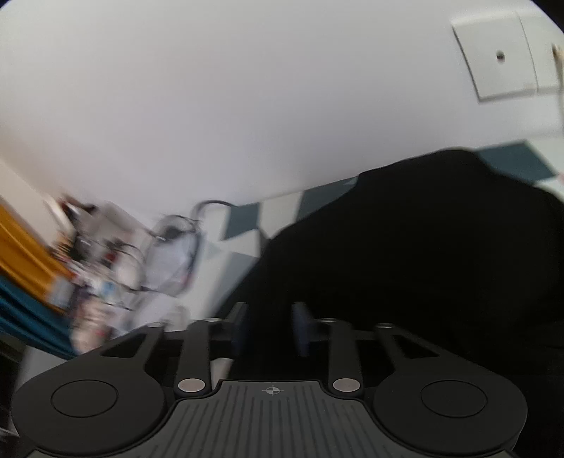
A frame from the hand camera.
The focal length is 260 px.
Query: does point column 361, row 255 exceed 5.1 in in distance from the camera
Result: Yes.
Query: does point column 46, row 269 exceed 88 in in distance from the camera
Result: No.
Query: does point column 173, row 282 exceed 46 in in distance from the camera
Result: No.
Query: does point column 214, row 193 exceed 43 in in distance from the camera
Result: No.
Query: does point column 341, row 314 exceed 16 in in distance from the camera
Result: No.
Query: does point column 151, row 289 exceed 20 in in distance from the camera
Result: Yes.
